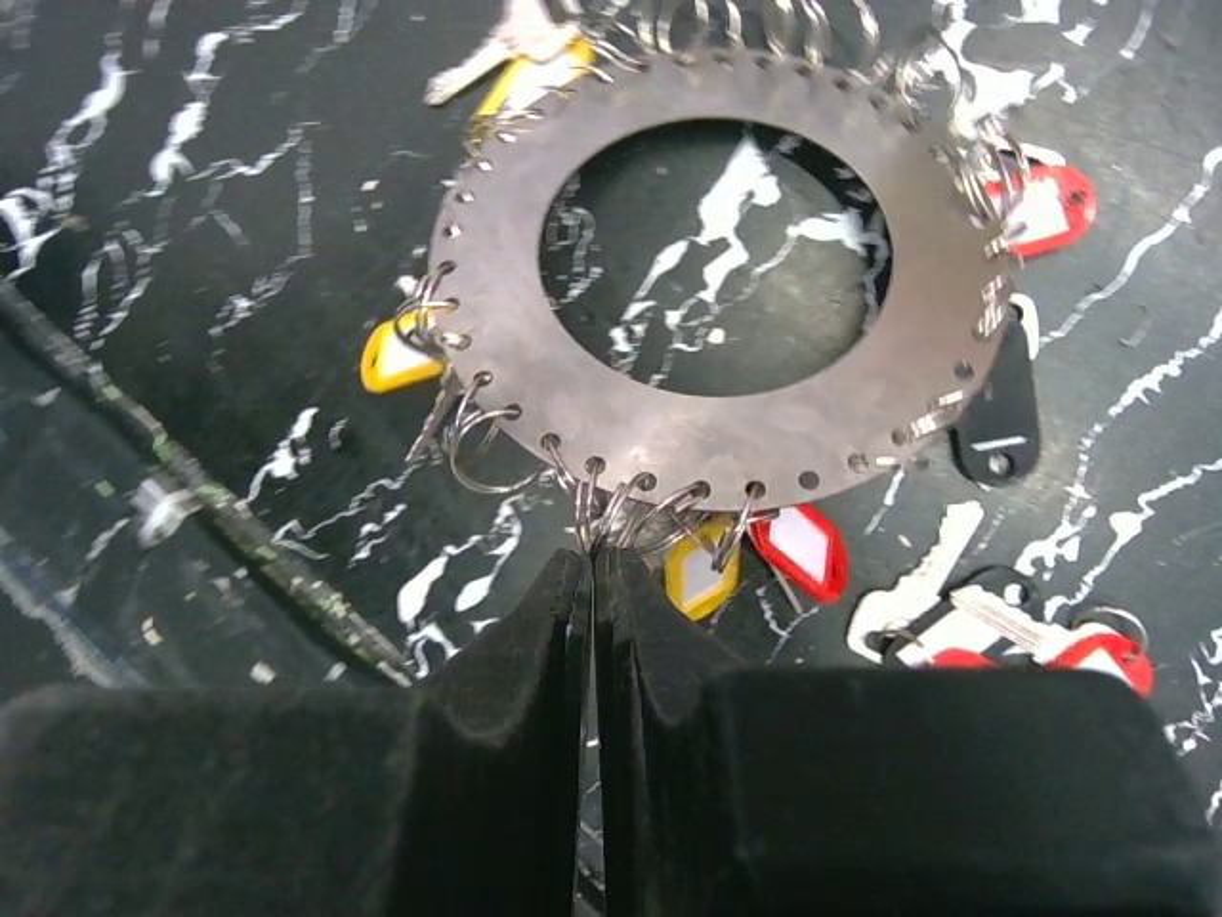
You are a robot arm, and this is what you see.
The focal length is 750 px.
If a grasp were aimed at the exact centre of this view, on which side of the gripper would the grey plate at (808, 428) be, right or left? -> right
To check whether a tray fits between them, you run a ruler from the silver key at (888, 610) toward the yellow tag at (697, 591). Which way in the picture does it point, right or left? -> left
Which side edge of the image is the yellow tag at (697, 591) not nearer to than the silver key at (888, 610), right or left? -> right
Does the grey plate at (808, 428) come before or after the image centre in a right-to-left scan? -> before
